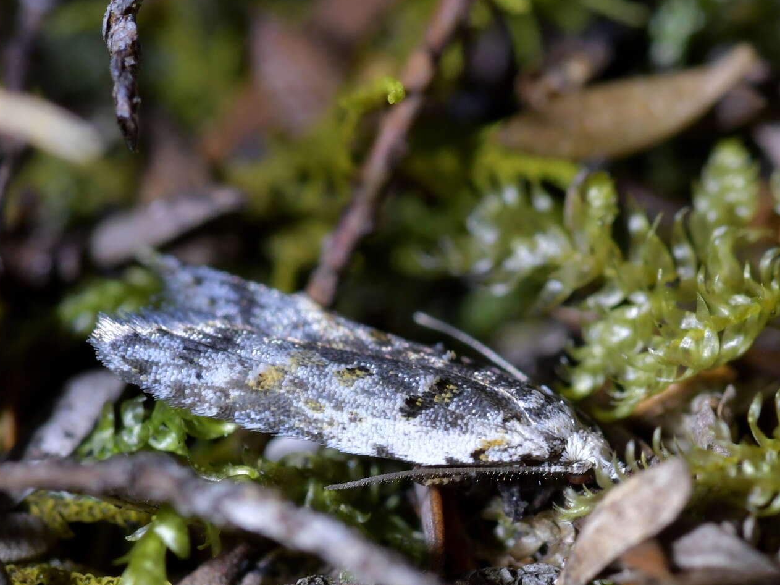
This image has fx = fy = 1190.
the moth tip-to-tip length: 0.5in
